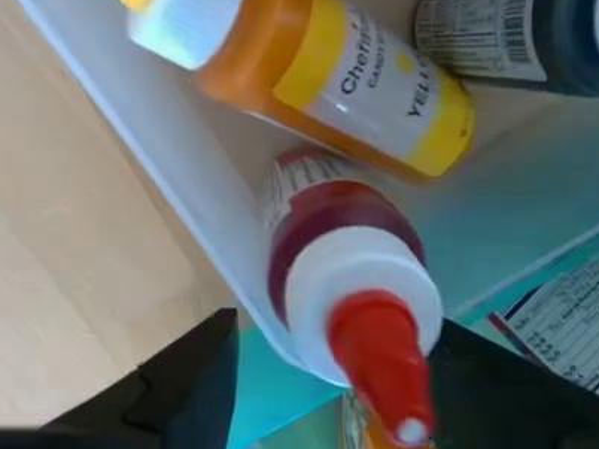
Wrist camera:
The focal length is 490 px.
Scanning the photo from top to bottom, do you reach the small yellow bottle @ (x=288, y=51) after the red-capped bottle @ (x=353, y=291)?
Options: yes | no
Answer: no
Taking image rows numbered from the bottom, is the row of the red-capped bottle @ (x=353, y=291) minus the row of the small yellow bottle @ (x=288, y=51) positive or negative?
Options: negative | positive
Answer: negative
